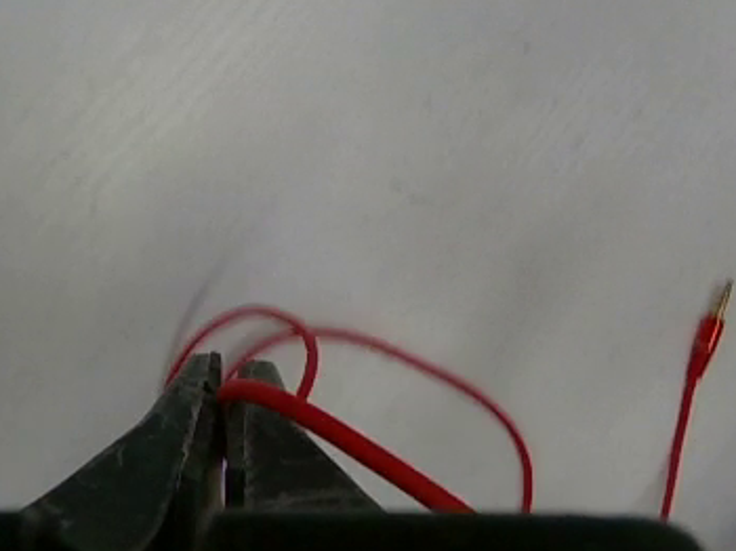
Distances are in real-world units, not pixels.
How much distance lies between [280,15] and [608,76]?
119 mm

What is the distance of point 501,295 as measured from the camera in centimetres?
30.5

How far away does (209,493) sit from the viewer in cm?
11.1

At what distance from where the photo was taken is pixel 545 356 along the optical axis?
1.023ft

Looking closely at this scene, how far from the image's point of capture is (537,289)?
30.8 cm

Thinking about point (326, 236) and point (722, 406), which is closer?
point (326, 236)

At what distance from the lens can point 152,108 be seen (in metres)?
0.27

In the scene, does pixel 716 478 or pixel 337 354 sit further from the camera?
pixel 716 478

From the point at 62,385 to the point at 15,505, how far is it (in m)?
0.05

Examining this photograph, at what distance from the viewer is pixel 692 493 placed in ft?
1.09

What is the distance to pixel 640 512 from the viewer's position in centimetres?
32.9

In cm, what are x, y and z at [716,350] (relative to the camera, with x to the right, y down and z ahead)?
(13.0, 2.8, 32.8)

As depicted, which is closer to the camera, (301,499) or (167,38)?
(301,499)

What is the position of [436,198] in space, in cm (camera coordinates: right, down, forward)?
(2.3, -2.7, 29.5)

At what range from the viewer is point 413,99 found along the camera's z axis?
28.8 cm

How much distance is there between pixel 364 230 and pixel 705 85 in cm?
13.5

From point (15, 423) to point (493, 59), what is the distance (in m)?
0.21
